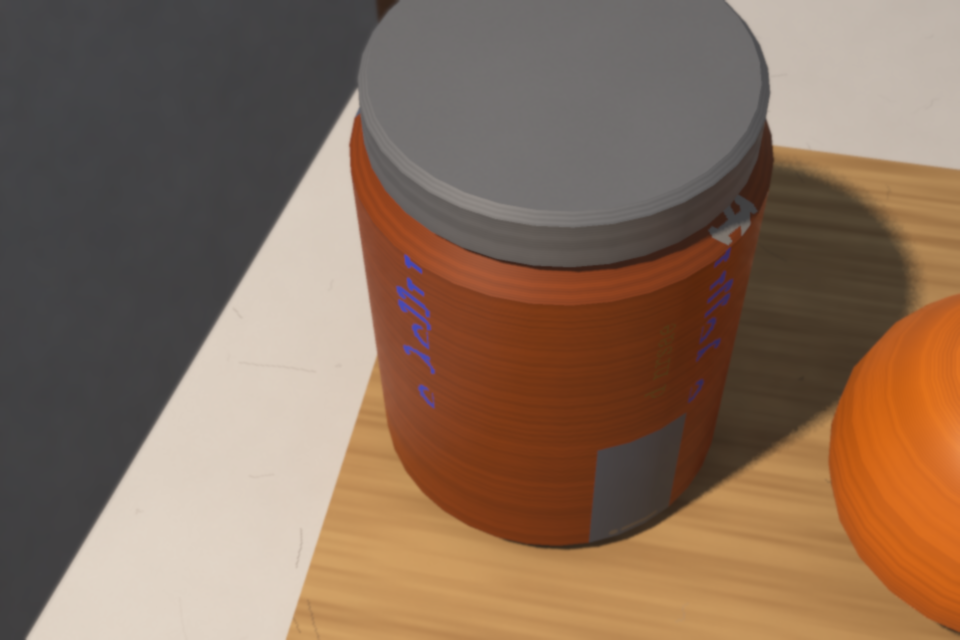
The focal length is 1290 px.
Question: How far off is the jar at column 558, row 248 from the spot at pixel column 413, row 506, in cm?
Answer: 11.9

Question: Report the depth difference of the spot at pixel column 128, row 150 with respect to the spot at pixel column 639, row 249. I need it in cm.
Answer: 39.5

Question: The jar at column 558, row 248 and the spot at pixel column 413, row 506: how much farther off is the second one, in cm?
Answer: 9.8

Question: Distance, the spot at pixel column 624, row 570 to the spot at pixel column 307, row 141, in cm?
Answer: 57.6

Question: Hey, which is nearer the camera, the spot at pixel column 307, row 141 or the spot at pixel column 477, row 37?
Answer: spot at pixel column 477, row 37

Question: Please verify whether the lens is less than 60 centimetres from the spot at pixel column 895, row 549.
Answer: yes

Question: How much distance lies between the spot at pixel column 477, row 37 and the spot at pixel column 128, row 150, point to point, in cm?
Answer: 41.4

Question: need distance the spot at pixel column 895, row 549 to the spot at pixel column 639, row 249
I need it in cm.
Answer: 9.4

